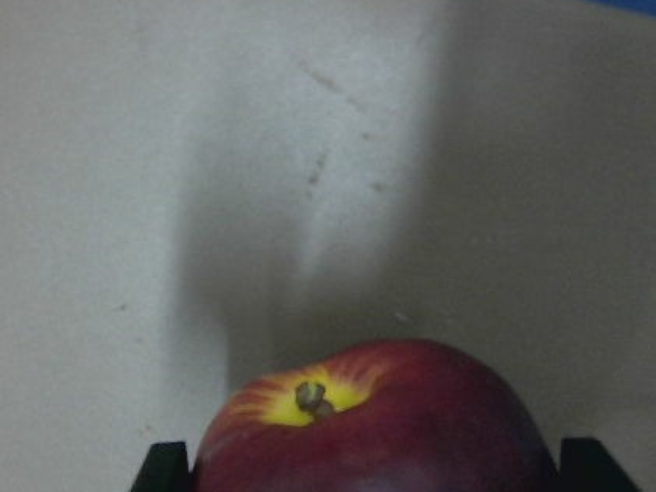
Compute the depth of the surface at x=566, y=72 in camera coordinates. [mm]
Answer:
The distance from the camera to the surface at x=566, y=72 is 150 mm.
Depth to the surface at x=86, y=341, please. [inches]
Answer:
From where the picture was taken, the surface at x=86, y=341 is about 7.0 in away.
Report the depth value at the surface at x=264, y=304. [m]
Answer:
Measured from the camera, the surface at x=264, y=304 is 0.171 m away.
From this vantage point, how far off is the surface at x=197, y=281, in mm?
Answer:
From where the picture was taken, the surface at x=197, y=281 is about 171 mm away.
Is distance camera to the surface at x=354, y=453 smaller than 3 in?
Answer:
no
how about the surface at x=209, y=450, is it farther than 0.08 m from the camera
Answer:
yes
